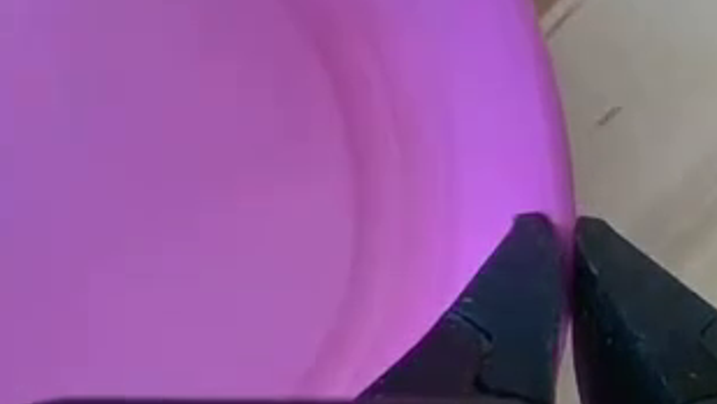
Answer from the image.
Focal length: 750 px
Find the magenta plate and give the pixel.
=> x=103, y=96
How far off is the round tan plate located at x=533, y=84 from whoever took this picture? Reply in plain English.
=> This image doesn't seem to have a round tan plate in it.
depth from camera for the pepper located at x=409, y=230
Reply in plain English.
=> I don't see the pepper anywhere in the frame.
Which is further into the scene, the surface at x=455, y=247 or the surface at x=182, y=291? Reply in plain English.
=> Depth comparison of the surface at x=455, y=247 and the surface at x=182, y=291: the farther is the surface at x=182, y=291.
